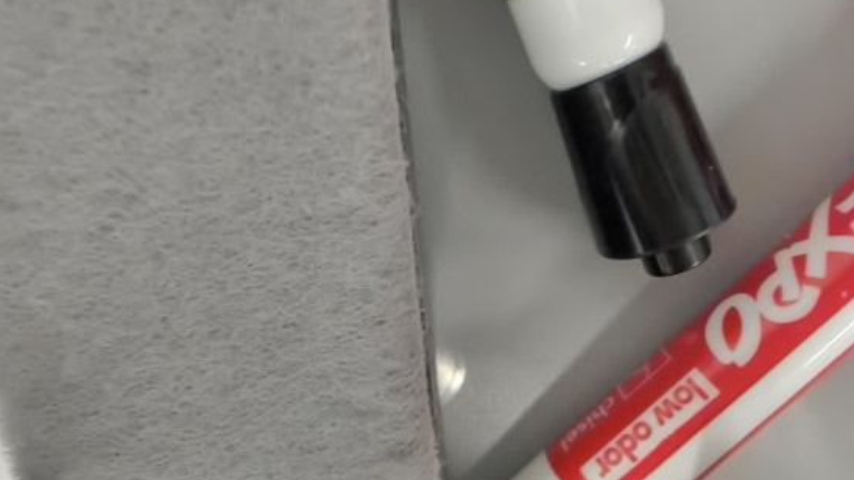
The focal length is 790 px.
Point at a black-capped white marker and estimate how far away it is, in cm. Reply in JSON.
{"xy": [616, 72], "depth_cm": 9.7}
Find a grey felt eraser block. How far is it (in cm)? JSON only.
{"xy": [187, 289], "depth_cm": 9.0}
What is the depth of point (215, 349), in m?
0.093
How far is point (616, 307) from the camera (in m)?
0.124
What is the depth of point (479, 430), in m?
0.130
